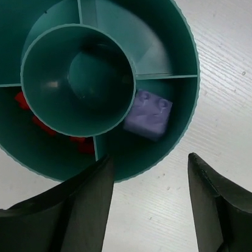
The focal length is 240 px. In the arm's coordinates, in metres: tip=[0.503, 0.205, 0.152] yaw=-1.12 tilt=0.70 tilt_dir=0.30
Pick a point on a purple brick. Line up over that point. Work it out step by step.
Purple brick: at (147, 115)
Spot straight below the gripper: (145, 139)
Gap right in the image ≈ 0.002 m
Gap up in the image ≈ 0.020 m
Image right, in the arm's axes = (cos(yaw), sin(yaw)) = (cos(-1.12), sin(-1.12)) = (0.436, -0.900)
Image up, in the arm's axes = (-sin(yaw), cos(yaw)) = (0.900, 0.436)
Move = gap right × image right + gap up × image up = 0.002 × (0.436, -0.900) + 0.020 × (0.900, 0.436) = (0.019, 0.007) m
Goal = tip + move = (0.503, 0.205) + (0.019, 0.007) = (0.522, 0.212) m
Distance to move = √(0.019² + 0.007²) = 0.02025 m
Lined up before moving (within 0.02 m)? 0.02025 ≥ 0.02, so no
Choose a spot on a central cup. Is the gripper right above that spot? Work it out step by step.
Central cup: at (78, 80)
Spot straight below the gripper: (145, 139)
Gap right in the image ≈ -0.058 m
Gap up in the image ≈ 0.050 m
Image right, in the arm's axes = (cos(yaw), sin(yaw)) = (cos(-1.12), sin(-1.12)) = (0.436, -0.900)
Image up, in the arm's axes = (-sin(yaw), cos(yaw)) = (0.900, 0.436)
Move = gap right × image right + gap up × image up = -0.058 × (0.436, -0.900) + 0.050 × (0.900, 0.436) = (0.020, 0.074) m
Goal = tip + move = (0.503, 0.205) + (0.020, 0.074) = (0.523, 0.279) m
Distance to move = √(0.020² + 0.074²) = 0.077 m
Lined up (within 0.02 m)? 0.077 ≥ 0.02, so no
